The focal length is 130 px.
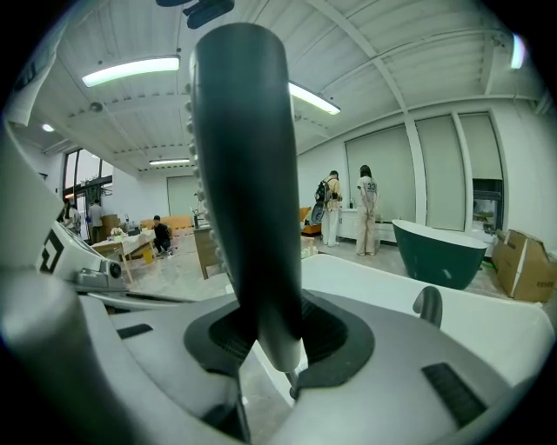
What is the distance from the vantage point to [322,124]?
2756mm

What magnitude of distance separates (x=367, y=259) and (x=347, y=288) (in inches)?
65.72

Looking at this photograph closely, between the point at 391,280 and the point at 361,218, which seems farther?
the point at 361,218

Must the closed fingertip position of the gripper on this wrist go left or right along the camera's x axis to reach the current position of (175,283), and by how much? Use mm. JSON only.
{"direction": "left", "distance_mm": 1546}

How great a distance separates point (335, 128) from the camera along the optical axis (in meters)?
2.816

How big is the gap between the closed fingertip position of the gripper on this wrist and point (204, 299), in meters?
1.684

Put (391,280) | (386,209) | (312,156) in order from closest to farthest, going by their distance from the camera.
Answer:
(391,280) < (386,209) < (312,156)

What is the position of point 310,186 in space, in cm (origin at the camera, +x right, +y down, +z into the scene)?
(98.5, -120.4, 417.6)

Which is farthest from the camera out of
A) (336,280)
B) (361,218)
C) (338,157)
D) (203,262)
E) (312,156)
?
(312,156)

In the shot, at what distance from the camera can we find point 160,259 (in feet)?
8.043

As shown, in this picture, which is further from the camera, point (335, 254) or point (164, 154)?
point (164, 154)

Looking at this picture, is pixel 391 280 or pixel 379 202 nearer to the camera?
pixel 391 280

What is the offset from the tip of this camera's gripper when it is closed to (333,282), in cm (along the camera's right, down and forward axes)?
(38.6, 36.6, 74.3)

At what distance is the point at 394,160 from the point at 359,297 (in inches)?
117.96

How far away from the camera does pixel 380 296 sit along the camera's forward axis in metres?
0.583

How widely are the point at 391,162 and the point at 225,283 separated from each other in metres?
3.822

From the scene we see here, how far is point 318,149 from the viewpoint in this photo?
11.984 ft

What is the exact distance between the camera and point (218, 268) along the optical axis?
2084 mm

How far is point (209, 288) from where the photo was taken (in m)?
1.498

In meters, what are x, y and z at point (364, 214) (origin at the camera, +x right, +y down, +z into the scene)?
(1.485, -0.156, 2.098)

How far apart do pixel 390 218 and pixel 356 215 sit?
0.865 metres

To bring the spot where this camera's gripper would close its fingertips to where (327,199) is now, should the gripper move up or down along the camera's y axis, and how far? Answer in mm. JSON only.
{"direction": "up", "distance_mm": 542}

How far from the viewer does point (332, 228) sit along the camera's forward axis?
2719 millimetres

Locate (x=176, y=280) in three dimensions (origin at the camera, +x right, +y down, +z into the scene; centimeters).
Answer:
(-161.5, 89.2, 163.5)

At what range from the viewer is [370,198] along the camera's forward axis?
2.013 meters

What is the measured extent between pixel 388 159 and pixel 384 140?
45.4 centimetres

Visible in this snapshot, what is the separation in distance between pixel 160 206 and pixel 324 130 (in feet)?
19.663
